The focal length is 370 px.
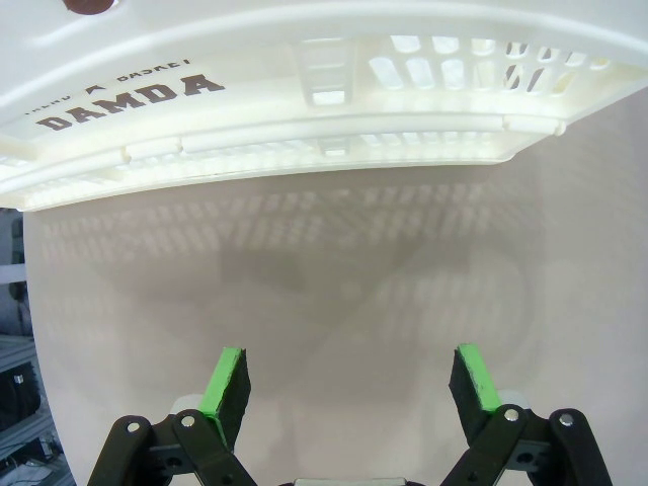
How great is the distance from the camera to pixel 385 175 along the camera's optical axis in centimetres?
22.2

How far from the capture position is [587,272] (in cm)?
21.4

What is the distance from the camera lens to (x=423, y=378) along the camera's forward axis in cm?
22.3

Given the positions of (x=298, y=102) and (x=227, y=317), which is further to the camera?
(x=227, y=317)

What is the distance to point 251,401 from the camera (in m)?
0.23

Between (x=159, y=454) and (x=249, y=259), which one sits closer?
(x=159, y=454)

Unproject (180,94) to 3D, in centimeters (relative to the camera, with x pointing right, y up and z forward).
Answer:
(-4.8, 5.2, 10.9)

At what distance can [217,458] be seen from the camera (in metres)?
0.08

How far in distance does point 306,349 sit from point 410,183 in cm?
12.3

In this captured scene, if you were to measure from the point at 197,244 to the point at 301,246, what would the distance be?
6.8 centimetres

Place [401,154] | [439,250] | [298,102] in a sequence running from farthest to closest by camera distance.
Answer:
[439,250] → [401,154] → [298,102]

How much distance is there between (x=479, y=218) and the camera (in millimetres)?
219

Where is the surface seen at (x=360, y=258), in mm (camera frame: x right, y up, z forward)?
(23, -6, 224)

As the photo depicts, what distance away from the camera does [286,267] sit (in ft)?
0.74

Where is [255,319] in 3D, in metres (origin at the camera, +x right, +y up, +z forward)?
(-0.043, -0.045, 0.229)

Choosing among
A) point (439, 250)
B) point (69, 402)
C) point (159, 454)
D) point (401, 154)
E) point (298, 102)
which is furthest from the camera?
point (69, 402)

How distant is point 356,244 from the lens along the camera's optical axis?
224mm

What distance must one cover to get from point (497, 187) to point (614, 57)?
16.2 cm

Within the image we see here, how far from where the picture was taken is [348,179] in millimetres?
223

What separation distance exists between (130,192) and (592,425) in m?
0.40

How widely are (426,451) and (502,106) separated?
22.1 centimetres

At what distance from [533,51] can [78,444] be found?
0.39m

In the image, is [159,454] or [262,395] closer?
[159,454]
